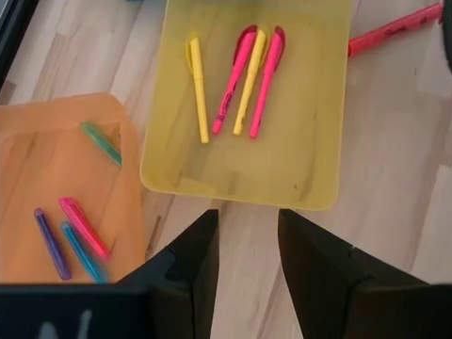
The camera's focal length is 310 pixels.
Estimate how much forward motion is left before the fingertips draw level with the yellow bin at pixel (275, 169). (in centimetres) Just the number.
23.5
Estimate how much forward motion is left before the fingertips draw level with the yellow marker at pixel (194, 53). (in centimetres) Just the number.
29.2
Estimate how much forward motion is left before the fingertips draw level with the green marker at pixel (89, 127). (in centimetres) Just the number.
25.9
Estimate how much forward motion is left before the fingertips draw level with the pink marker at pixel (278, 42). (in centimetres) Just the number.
29.1
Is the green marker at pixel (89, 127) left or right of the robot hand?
left
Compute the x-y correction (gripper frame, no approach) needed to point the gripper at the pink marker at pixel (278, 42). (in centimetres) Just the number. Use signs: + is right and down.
(5.4, -7.7)
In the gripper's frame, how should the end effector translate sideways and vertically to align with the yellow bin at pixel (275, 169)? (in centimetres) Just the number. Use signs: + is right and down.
(4.9, 6.2)
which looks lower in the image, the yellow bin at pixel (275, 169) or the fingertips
the fingertips
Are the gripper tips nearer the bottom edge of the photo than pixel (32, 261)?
no
